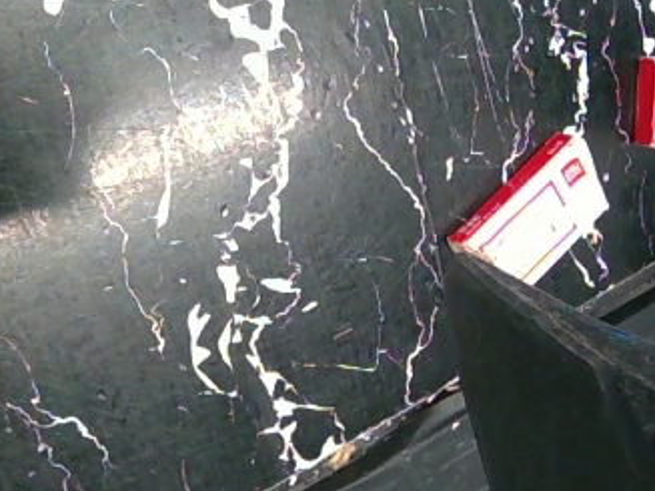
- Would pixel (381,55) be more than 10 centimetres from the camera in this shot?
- Yes.
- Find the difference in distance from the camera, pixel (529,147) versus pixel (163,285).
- 7 centimetres.
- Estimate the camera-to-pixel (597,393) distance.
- 10 centimetres.
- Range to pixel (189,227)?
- 27 centimetres.
